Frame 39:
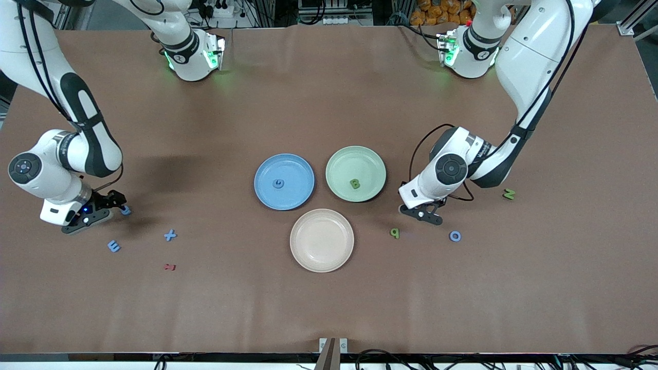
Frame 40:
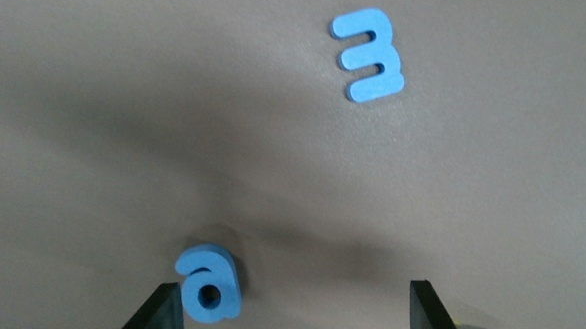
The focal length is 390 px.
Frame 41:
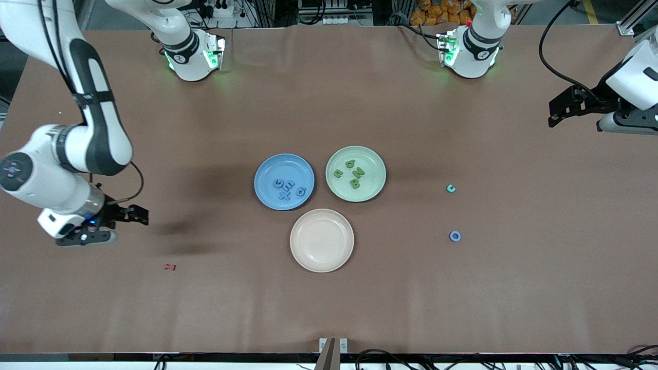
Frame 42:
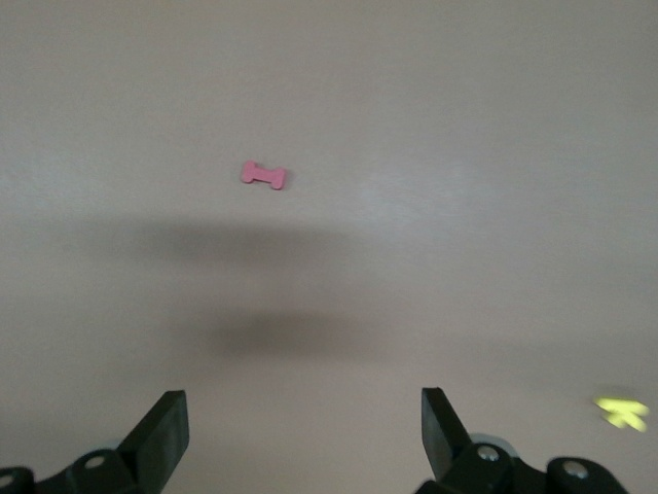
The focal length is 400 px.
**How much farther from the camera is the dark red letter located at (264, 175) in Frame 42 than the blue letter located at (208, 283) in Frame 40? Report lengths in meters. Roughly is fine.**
0.13 meters.

